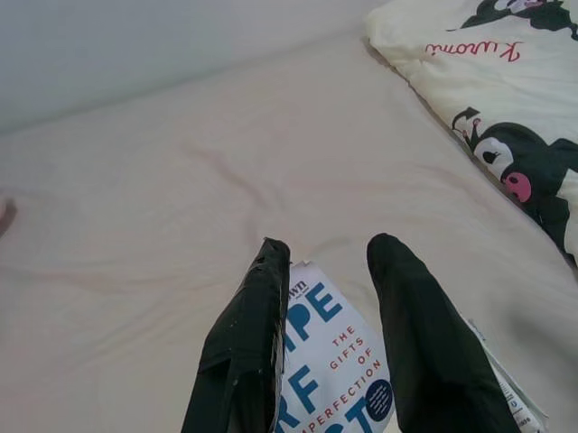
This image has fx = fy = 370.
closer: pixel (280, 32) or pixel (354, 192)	Pixel (354, 192).
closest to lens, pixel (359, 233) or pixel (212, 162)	Pixel (359, 233).
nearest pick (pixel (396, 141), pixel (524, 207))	Pixel (524, 207).
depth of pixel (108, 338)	46.1 centimeters.
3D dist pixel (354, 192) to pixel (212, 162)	26.4 centimeters.
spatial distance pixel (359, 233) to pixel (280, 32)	58.8 centimeters.
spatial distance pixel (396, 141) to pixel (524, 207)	21.0 centimeters.
